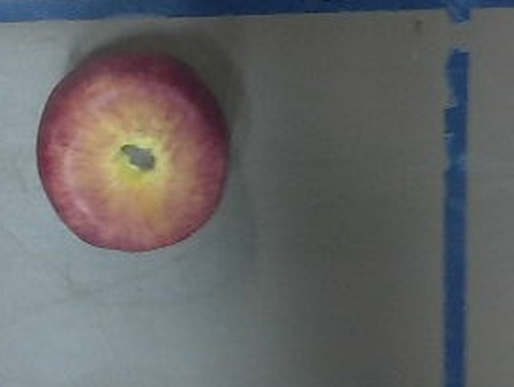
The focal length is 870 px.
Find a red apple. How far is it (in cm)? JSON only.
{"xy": [132, 130], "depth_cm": 30.9}
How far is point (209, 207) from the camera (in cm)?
31.9
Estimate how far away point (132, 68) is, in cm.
32.0
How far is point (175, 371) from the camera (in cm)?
38.7
